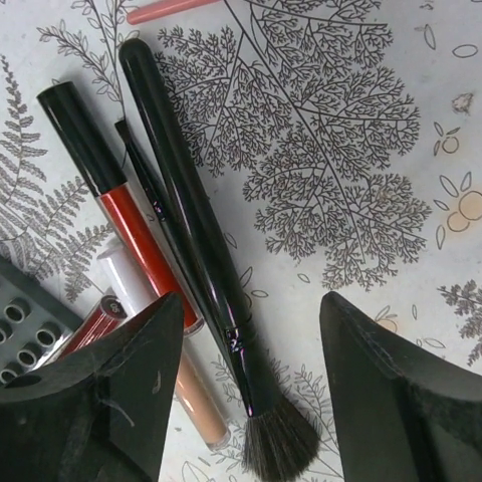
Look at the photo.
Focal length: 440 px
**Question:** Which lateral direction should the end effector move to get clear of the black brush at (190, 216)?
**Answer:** Right

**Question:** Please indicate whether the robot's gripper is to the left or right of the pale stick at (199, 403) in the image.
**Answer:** Right

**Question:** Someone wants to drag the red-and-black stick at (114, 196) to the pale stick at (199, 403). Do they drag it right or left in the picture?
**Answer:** Right

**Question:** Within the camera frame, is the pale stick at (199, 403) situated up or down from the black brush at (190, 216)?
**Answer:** Down

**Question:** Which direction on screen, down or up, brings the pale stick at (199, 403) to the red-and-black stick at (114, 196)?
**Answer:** Up

